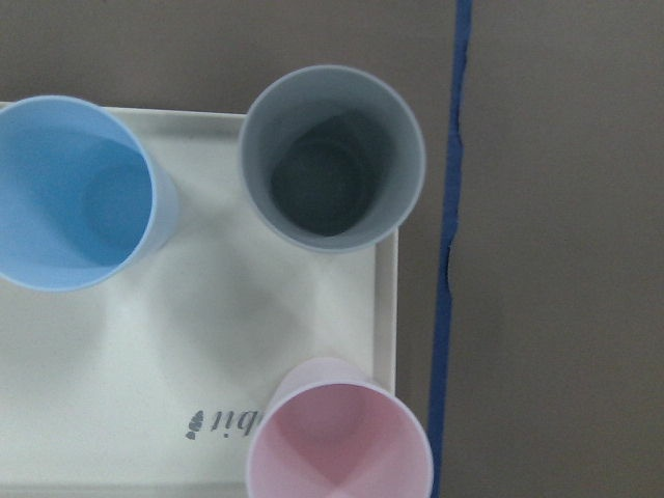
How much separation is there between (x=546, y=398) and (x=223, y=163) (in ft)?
0.780

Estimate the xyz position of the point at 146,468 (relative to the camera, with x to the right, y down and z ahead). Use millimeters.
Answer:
(-105, 122, 272)

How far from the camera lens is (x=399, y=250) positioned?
28.5cm

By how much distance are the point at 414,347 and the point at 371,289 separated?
4.3 centimetres

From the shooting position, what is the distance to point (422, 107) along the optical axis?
11.19 inches

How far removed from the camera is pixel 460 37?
285 millimetres

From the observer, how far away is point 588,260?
0.964 feet

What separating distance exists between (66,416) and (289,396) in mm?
150

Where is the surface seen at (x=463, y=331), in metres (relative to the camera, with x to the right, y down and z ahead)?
(0.078, 0.048, 0.288)

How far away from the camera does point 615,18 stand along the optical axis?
29.3 cm

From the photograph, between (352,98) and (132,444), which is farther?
(132,444)

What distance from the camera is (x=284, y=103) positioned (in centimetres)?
21.2

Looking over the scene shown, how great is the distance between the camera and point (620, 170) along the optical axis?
295 mm

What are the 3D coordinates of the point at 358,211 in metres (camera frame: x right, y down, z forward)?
(0.015, -0.023, 0.271)

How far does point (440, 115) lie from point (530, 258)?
102 mm

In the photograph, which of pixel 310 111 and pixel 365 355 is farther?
pixel 365 355

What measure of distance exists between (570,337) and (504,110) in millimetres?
143

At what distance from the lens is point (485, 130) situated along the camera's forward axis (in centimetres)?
28.7

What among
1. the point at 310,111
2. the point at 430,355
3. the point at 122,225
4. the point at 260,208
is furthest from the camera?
the point at 430,355

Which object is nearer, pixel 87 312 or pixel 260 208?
pixel 260 208

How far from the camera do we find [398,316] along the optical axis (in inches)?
11.22

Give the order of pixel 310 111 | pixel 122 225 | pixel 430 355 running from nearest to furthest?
pixel 310 111 → pixel 122 225 → pixel 430 355

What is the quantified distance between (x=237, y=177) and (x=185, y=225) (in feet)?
0.130
